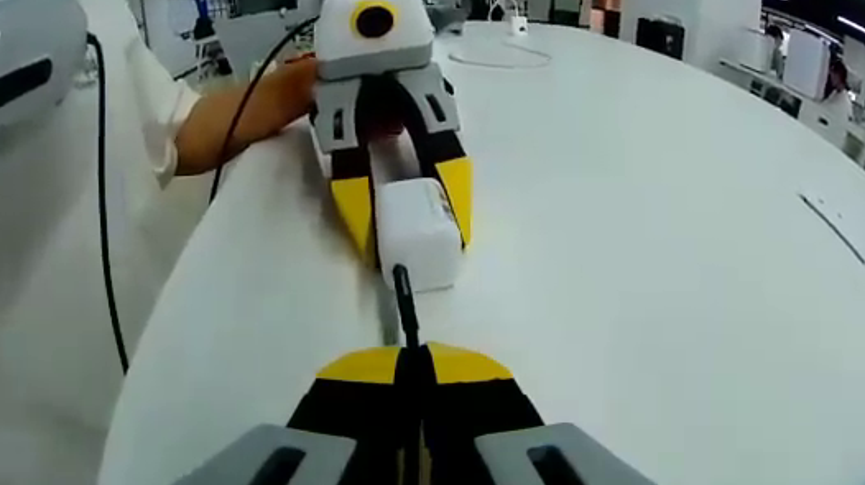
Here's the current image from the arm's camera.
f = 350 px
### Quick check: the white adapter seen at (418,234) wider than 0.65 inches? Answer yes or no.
Yes

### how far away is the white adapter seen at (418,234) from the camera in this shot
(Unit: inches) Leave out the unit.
6

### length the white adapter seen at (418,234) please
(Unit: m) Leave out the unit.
0.05

